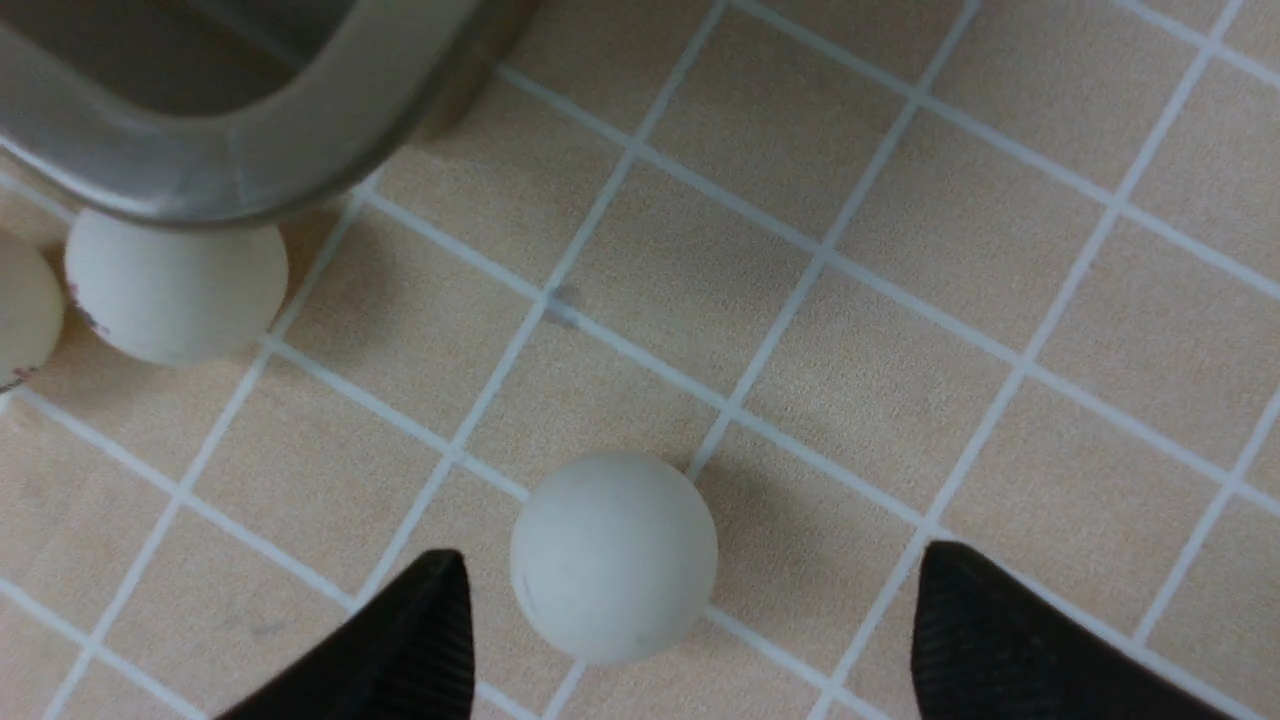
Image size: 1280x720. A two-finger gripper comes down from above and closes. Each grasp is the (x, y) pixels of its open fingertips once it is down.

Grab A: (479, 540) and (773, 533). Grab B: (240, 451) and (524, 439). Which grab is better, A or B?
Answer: A

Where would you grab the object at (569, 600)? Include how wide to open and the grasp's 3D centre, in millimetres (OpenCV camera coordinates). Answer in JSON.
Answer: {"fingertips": [[495, 692], [753, 393]], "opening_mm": 81, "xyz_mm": [-7, 34, 187]}

